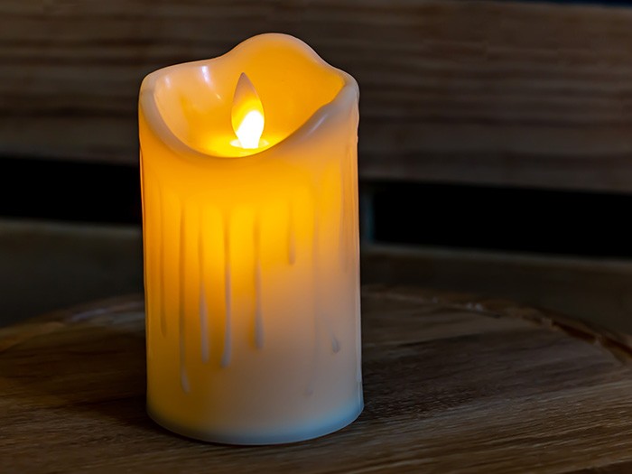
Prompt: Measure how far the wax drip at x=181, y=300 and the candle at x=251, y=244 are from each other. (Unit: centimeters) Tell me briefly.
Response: Close to 3.3 centimeters.

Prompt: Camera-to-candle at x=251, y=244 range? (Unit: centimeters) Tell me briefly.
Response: Close to 45.3 centimeters.

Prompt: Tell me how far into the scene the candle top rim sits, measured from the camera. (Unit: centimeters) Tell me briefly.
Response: About 44.6 centimeters from the camera.

